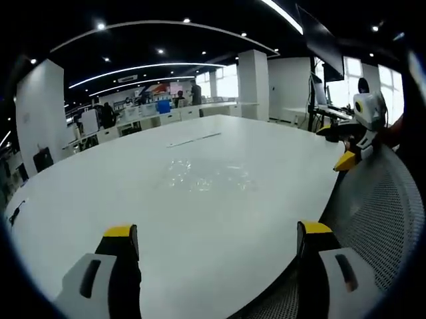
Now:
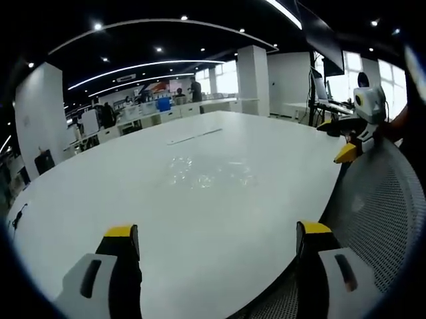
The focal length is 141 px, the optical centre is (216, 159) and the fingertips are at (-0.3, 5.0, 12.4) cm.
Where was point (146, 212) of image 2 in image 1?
[145, 212]
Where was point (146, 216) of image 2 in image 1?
[145, 216]
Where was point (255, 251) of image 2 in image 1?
[253, 253]
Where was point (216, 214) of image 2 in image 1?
[214, 217]
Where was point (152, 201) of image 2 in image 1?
[150, 202]
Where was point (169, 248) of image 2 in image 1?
[166, 250]
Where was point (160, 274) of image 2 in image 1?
[157, 275]
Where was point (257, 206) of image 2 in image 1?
[255, 210]
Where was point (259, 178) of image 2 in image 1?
[258, 183]
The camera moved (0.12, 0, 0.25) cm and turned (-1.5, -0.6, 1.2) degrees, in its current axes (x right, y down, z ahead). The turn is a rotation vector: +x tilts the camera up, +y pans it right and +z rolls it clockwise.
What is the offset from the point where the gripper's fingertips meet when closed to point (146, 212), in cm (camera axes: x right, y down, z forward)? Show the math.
Same point in image 1: (145, 212)
Lens distortion: too large to triangulate
Depth by eye ≈ 24.8 cm
Right of the camera ≈ -14.2 cm
Down from the camera ≈ 10.8 cm
From the fingertips = (right, down, depth) − fingertips = (-14.2, 10.8, 24.8) − (-0.3, 5.0, 12.4) = (-13.9, 5.8, 12.4) cm
If I closed now, would that point be between the fingertips? no
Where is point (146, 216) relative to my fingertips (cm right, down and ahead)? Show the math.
Same point in image 1: (145, 216)
Lens distortion: too large to triangulate
Depth by eye ≈ 23.9 cm
Right of the camera ≈ -13.8 cm
Down from the camera ≈ 11.3 cm
From the fingertips = (right, down, depth) − fingertips = (-13.8, 11.3, 23.9) − (-0.3, 5.0, 12.4) = (-13.5, 6.3, 11.5) cm
If I closed now, would that point be between the fingertips? no
